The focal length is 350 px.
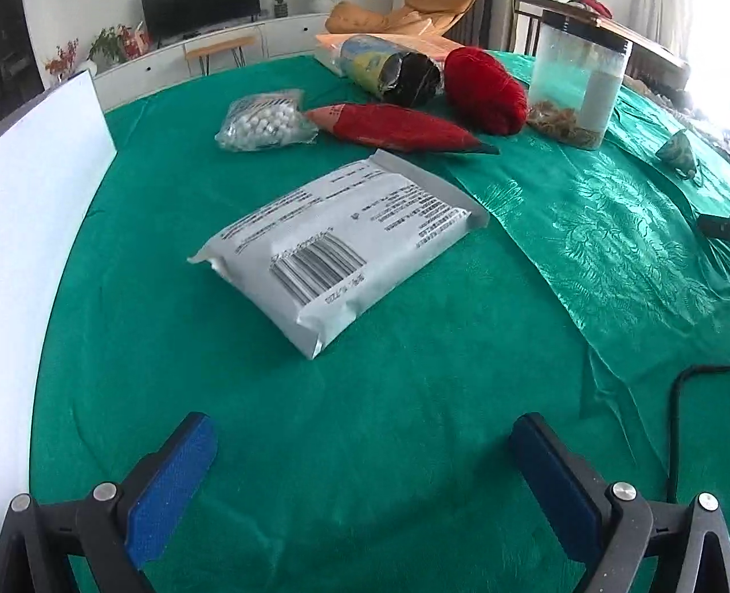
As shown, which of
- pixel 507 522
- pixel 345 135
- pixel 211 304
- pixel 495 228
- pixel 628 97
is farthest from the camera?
pixel 628 97

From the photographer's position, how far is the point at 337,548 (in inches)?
3.46

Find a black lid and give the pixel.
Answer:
(586,30)

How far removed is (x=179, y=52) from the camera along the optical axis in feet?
6.14

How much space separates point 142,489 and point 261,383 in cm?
6.6

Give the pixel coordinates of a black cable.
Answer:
[674,417]

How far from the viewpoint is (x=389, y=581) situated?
80 mm

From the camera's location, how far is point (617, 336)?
0.13 m

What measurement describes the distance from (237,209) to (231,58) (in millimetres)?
2669

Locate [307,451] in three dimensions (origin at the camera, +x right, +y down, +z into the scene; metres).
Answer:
(-0.019, 0.051, 0.109)

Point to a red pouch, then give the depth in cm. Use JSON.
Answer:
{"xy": [397, 130], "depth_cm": 21.2}

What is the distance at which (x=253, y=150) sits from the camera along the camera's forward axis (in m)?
0.23

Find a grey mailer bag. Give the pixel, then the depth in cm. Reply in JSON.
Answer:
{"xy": [340, 247], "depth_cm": 13.7}

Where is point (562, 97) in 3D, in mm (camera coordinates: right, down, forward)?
(169, -173, 234)

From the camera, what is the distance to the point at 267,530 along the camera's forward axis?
91mm

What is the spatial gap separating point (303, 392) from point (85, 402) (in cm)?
10.6

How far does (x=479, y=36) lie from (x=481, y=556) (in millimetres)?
2887

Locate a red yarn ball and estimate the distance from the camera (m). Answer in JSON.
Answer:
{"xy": [486, 90], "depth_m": 0.238}

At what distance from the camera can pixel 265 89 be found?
33.9cm

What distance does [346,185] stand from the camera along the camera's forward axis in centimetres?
16.9

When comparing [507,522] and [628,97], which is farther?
[628,97]

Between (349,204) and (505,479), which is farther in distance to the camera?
(349,204)
